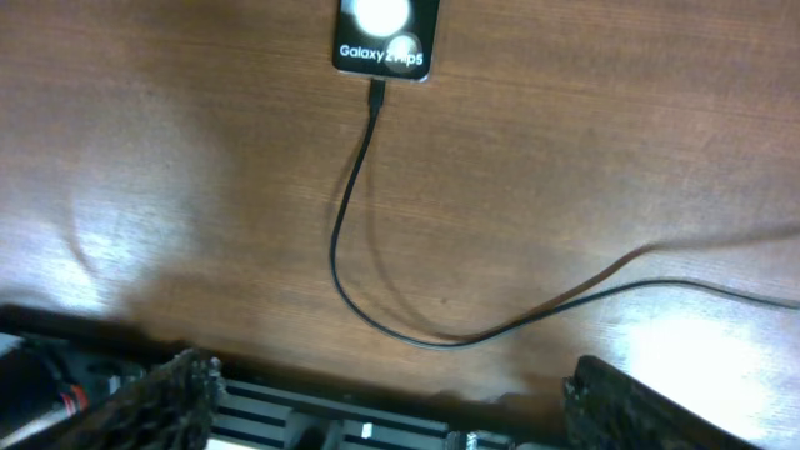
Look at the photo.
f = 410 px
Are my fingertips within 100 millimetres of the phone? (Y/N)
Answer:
N
